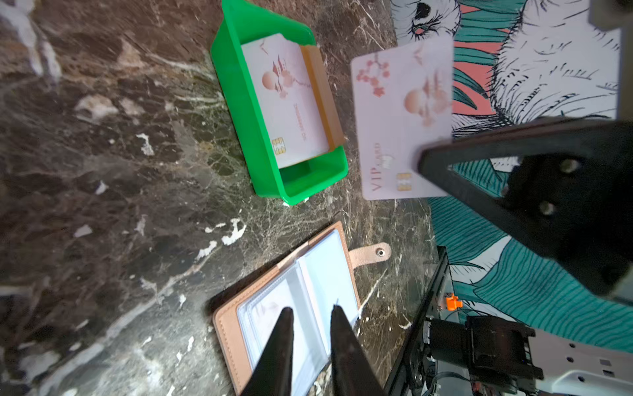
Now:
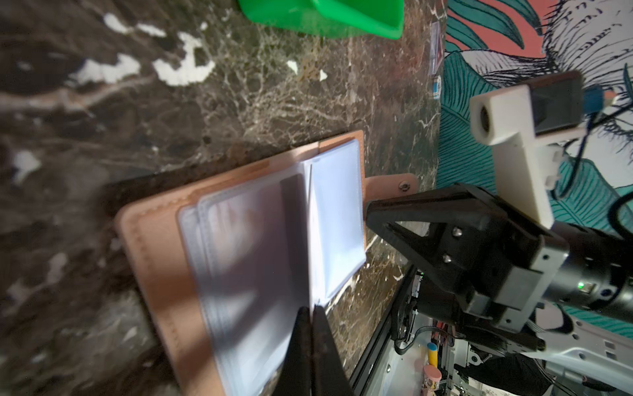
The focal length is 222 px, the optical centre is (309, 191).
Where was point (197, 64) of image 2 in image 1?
[238, 229]
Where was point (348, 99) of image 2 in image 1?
[326, 203]
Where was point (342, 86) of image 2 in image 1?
[320, 197]
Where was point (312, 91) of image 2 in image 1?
[300, 211]
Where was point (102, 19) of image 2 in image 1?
[204, 231]
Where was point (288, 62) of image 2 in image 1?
[283, 203]
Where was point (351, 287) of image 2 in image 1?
hidden
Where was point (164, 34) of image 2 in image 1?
[225, 223]
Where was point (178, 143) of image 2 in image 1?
[232, 271]
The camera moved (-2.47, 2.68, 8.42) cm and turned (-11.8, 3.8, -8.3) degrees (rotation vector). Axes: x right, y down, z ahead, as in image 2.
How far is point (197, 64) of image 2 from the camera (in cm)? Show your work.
In image 1: (238, 229)
Lens distortion: small, but non-square pixels can throw off triangulation
Depth by eye: about 8.0 cm
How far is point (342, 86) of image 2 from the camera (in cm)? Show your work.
In image 1: (320, 197)
Lens distortion: small, but non-square pixels can throw off triangulation
Depth by eye: about 15.9 cm
